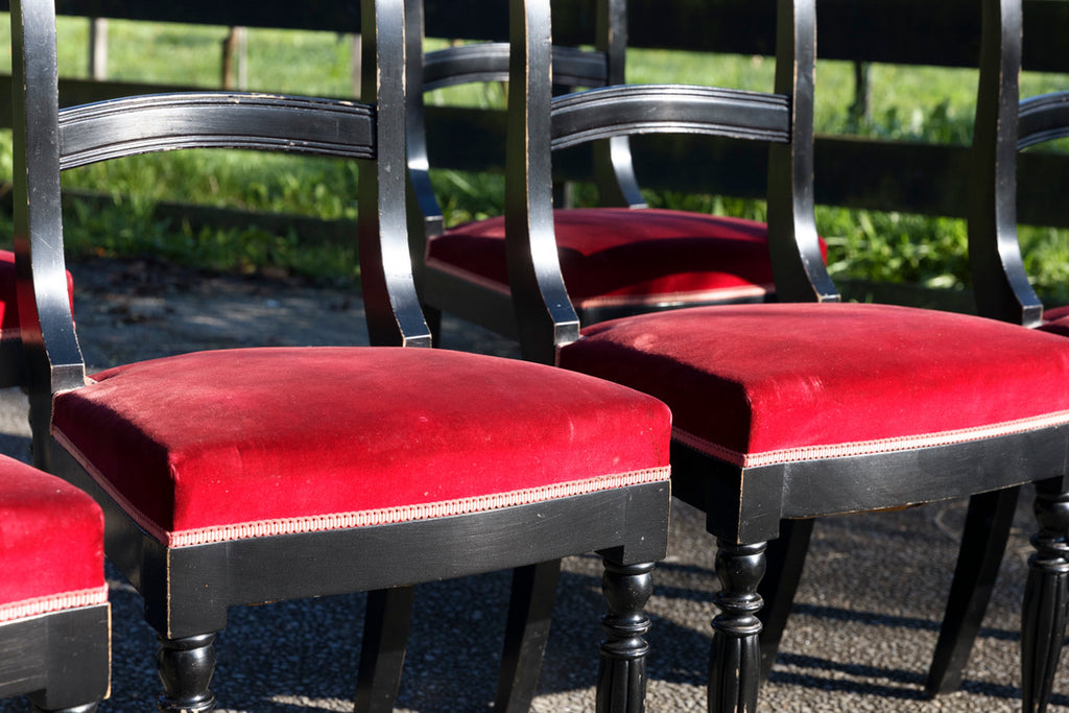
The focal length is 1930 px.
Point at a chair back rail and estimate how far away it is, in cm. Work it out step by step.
Position in the image: (214, 126)
Edges: (60, 128), (372, 124)
Span in pixels = √((372 - 60)² + (128 - 124)²) = 312 px
Physical span ≈ 31.2 cm
Distance = focal length · physical span / span in pixels = 1930 · 31.2 / 312 = 193.0 cm
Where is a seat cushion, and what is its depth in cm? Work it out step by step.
Position in the image: (348, 437)
Edges: (61, 442), (668, 433)
Span in pixels = √((668 - 61)² + (442 - 433)²) = 607 px
Physical span ≈ 51.6 cm
Distance = focal length · physical span / span in pixels = 1930 · 51.6 / 607 = 164.1 cm
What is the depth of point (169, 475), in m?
1.53
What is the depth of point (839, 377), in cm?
181.3
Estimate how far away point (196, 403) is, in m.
1.62
